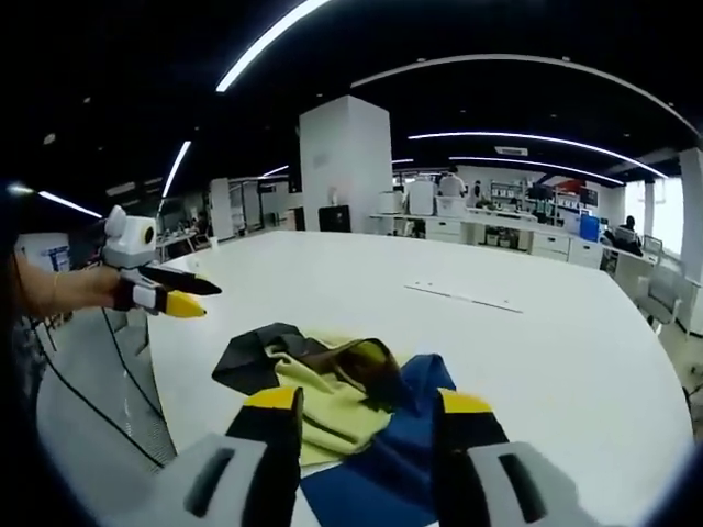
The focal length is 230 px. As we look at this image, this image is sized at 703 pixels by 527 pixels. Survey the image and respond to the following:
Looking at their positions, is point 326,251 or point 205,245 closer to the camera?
point 326,251

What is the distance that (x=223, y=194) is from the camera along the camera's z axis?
523.1cm

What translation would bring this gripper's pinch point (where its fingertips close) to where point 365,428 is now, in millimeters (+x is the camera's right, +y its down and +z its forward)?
(-9, 92, 76)

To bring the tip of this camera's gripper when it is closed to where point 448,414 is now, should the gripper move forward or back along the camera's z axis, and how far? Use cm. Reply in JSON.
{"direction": "back", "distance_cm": 4.9}

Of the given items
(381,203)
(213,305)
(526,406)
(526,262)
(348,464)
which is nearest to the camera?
(348,464)

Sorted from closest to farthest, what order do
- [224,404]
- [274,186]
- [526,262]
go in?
[224,404]
[526,262]
[274,186]

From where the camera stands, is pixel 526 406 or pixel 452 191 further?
pixel 452 191

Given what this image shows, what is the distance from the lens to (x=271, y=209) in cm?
595.0

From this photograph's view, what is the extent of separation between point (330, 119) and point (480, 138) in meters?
3.958

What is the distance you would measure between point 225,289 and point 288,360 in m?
0.478

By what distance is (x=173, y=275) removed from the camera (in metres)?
0.239

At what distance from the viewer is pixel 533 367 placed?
262mm

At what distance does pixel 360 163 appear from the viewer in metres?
2.677

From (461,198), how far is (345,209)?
135.4cm

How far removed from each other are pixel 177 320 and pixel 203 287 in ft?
0.983

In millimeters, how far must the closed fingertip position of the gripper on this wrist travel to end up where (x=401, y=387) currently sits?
117

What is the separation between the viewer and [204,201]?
504.2 cm

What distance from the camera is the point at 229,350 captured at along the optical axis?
0.339 metres

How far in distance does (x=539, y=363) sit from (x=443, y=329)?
0.183m

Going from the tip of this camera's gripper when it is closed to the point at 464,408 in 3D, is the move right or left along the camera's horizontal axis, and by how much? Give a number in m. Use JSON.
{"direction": "right", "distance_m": 0.031}

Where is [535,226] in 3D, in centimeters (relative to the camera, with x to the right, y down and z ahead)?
(196.2, -65.2, 205.7)

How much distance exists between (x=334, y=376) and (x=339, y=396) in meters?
0.031

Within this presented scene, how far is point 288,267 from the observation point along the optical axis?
80.7 cm

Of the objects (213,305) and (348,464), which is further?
(213,305)

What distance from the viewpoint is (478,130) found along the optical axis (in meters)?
3.424

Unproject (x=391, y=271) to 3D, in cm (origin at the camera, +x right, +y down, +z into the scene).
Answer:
(8.6, -3.7, 70.3)

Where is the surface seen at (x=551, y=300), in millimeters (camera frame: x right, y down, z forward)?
(479, 42, 445)
